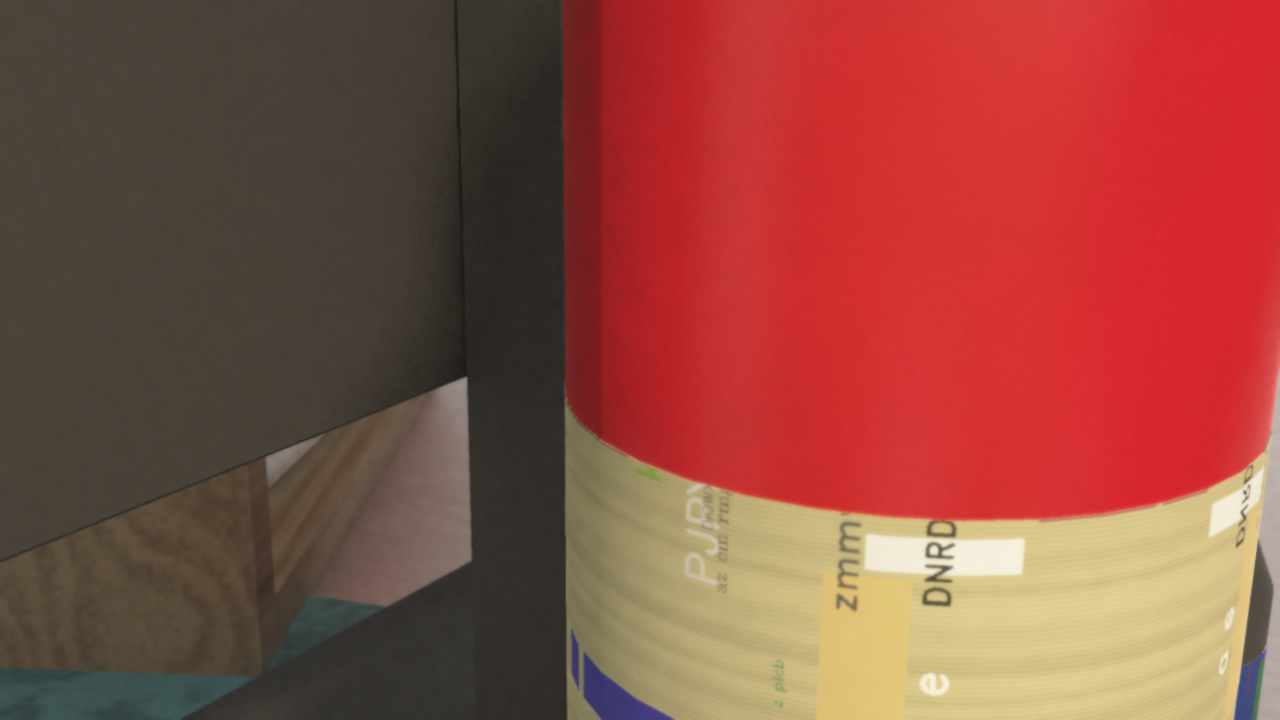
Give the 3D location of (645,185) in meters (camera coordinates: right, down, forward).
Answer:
(0.001, -0.019, 0.171)

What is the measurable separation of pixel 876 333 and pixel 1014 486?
0.071ft

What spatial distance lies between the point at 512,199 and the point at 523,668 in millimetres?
104

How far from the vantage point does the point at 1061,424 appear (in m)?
0.163

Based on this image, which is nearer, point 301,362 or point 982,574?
point 982,574

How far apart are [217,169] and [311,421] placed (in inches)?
2.14

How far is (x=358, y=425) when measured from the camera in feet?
1.981

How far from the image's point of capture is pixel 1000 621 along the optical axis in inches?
6.65

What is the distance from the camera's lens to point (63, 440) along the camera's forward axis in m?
0.257

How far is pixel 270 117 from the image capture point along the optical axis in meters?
0.283

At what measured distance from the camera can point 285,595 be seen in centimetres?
47.4

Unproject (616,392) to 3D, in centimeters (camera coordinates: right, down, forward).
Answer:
(-0.3, 0.4, 18.3)

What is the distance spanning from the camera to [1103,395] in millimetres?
163

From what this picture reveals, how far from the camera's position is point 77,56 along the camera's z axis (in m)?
0.247

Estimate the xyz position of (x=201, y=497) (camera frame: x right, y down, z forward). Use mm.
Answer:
(-119, 37, 436)

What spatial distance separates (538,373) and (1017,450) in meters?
0.176

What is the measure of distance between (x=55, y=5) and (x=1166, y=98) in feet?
0.546

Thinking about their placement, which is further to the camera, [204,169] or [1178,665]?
[204,169]

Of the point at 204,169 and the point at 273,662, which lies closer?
the point at 204,169

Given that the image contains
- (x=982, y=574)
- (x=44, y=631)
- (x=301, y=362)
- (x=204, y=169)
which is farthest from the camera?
(x=44, y=631)

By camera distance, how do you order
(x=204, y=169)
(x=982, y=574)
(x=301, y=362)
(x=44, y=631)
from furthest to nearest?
(x=44, y=631), (x=301, y=362), (x=204, y=169), (x=982, y=574)

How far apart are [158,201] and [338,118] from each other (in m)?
0.044

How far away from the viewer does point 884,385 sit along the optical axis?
16.2 cm
